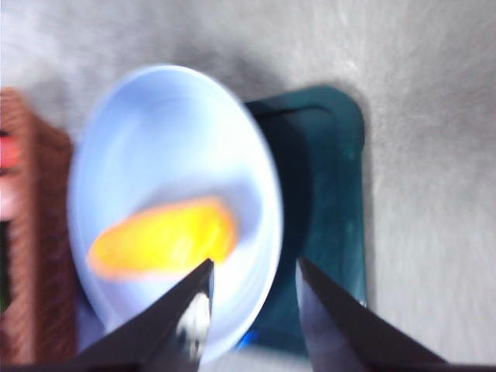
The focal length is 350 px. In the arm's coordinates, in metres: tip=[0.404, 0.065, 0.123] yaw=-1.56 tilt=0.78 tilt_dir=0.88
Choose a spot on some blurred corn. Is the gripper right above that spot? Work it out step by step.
Blurred corn: at (163, 236)
Spot straight below the gripper: (351, 251)
Gap right in the picture ≈ -0.097 m
Gap up in the picture ≈ 0.006 m
Picture right, in the arm's axes = (cos(yaw), sin(yaw)) = (cos(-1.56), sin(-1.56)) = (0.011, -1.000)
Picture up, in the arm's axes = (-sin(yaw), cos(yaw)) = (1.000, 0.011)
Move = gap right · picture right + gap up · picture up = -0.097 · (0.011, -1.000) + 0.006 · (1.000, 0.011) = (0.005, 0.097) m
Goal = tip + move = (0.404, 0.065) + (0.005, 0.097) = (0.409, 0.162) m
Length of the move = √(0.005² + 0.097²) = 0.097 m
Lined up (within 0.02 m)? 0.097 ≥ 0.02, so no
